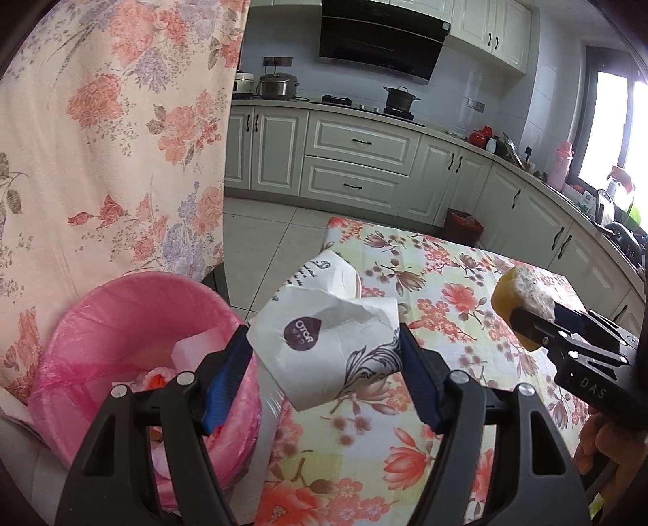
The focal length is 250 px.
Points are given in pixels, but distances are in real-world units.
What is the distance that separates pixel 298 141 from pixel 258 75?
90.8 centimetres

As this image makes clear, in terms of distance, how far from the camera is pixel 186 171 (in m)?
0.414

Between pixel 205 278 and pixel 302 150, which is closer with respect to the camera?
pixel 205 278

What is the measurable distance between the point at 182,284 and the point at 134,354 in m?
0.163

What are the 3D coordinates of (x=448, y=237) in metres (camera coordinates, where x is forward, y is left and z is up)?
(1.592, -0.882, 0.202)

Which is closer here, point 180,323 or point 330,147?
point 180,323

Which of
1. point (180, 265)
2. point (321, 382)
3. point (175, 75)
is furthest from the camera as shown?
point (180, 265)

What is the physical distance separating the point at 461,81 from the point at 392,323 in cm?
236.4

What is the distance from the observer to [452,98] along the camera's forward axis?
5.030ft

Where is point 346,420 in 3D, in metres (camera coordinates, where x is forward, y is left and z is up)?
(0.221, -0.025, -0.158)

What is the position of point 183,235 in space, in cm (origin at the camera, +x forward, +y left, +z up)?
(45.8, 28.7, 6.4)

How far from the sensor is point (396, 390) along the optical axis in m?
0.252

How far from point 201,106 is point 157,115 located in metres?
0.128

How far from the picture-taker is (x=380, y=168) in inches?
61.17

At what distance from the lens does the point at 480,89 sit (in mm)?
1424

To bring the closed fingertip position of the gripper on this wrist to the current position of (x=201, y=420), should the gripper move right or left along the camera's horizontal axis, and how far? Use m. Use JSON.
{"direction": "left", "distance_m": 0.036}

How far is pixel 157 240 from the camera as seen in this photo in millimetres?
362

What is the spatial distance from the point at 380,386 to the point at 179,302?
25.1 cm

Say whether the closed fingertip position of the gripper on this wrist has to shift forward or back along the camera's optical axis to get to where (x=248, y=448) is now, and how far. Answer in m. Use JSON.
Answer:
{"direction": "forward", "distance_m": 0.059}

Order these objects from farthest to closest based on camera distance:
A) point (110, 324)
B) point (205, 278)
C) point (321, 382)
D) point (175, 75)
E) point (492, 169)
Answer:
point (492, 169) > point (205, 278) > point (175, 75) > point (110, 324) > point (321, 382)

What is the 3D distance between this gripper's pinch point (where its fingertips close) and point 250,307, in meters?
1.003

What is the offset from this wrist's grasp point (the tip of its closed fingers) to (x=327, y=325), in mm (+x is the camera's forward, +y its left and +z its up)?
(-38, -2, 13)

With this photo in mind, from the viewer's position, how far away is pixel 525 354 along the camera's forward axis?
297 millimetres

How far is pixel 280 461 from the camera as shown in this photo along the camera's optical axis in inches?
7.05

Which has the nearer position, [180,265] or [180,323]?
[180,323]

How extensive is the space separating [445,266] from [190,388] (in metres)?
0.482

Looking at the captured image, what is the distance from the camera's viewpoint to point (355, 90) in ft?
5.349
